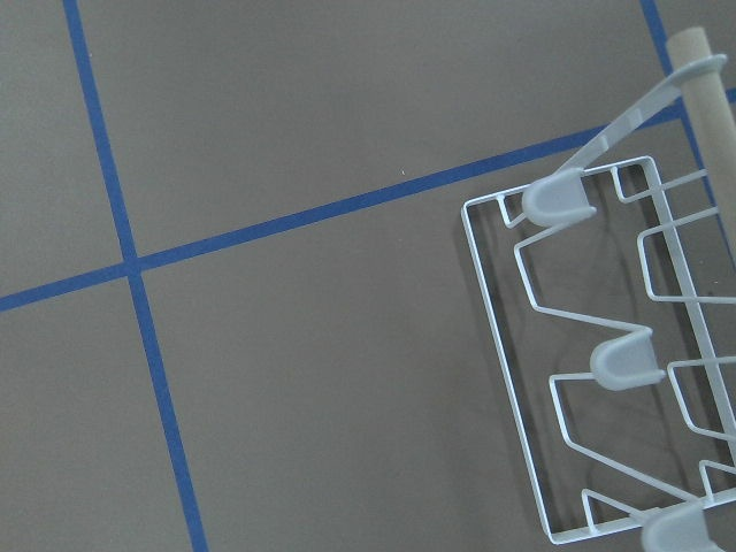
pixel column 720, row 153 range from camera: 20 cm
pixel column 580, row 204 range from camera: 21 cm
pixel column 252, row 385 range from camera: 37 cm
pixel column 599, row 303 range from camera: 36 cm
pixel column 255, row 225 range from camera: 38 cm
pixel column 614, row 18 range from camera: 38 cm
